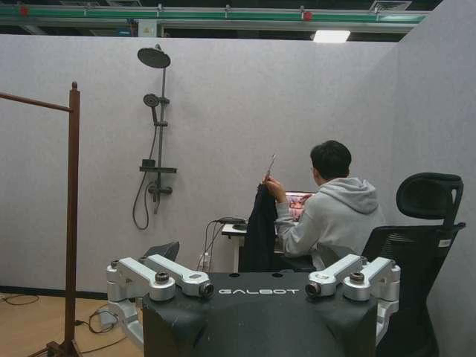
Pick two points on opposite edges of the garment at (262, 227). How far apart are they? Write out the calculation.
Physical size ≈ 14.2 cm
Opposite edges: (247, 227), (275, 228)
Apparent size = sqrt((275 - 247)^2 + (228 - 227)^2) = 28 px
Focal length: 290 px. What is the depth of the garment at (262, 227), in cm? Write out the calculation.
Depth = focal length * physical size / apparent size = 290 * 14.2 / 28 = 147.1 cm
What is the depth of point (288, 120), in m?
2.34
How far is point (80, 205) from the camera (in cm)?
245.4
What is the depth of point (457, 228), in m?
1.07
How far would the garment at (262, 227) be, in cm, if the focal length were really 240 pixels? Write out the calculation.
Depth = focal length * physical size / apparent size = 240 * 14.2 / 28 = 121.7 cm
